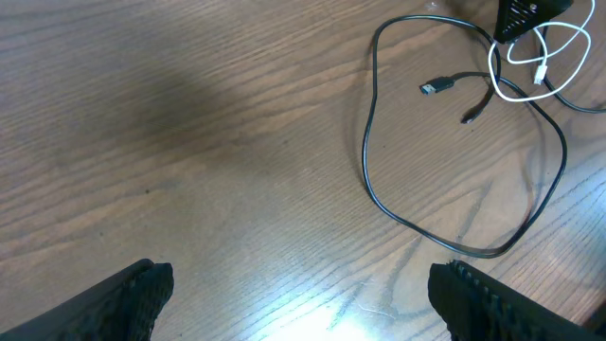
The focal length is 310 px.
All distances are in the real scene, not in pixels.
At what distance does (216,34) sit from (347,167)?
0.205 metres

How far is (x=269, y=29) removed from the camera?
35.0cm

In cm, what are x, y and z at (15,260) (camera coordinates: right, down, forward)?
(-24.8, 7.7, 26.1)

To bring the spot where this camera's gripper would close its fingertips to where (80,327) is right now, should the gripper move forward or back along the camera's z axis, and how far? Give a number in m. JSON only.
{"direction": "back", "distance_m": 0.035}

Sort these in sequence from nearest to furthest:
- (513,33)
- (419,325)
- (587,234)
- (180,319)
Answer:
1. (180,319)
2. (419,325)
3. (513,33)
4. (587,234)

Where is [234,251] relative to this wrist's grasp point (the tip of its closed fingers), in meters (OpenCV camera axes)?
(-0.068, 0.044, 0.200)

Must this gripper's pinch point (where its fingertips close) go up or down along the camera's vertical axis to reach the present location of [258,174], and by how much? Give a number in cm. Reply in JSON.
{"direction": "up", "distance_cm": 2.9}

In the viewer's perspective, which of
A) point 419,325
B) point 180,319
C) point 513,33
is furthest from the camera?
point 513,33

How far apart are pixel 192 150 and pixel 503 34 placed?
370 millimetres

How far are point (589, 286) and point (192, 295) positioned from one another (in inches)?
17.60

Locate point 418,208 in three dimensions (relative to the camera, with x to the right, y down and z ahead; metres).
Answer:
(0.125, 0.043, 0.339)

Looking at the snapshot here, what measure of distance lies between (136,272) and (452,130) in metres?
0.369

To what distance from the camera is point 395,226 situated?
33.0 cm

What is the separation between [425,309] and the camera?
0.318 meters

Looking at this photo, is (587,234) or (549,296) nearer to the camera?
(549,296)

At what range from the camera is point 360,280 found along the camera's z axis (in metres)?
0.311

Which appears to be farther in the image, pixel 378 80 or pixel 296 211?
pixel 378 80

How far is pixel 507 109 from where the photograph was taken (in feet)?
1.276

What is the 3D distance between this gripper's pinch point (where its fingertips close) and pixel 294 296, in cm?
22.0

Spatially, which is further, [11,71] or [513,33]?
[513,33]

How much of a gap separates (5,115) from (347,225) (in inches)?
13.44

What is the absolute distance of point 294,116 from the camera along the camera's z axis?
1.095 feet

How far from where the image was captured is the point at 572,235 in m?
0.370

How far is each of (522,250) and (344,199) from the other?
221 mm

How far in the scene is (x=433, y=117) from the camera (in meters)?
0.366

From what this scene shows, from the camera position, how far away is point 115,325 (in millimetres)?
73

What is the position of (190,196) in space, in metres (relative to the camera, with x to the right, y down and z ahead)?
(-0.112, 0.025, 0.298)
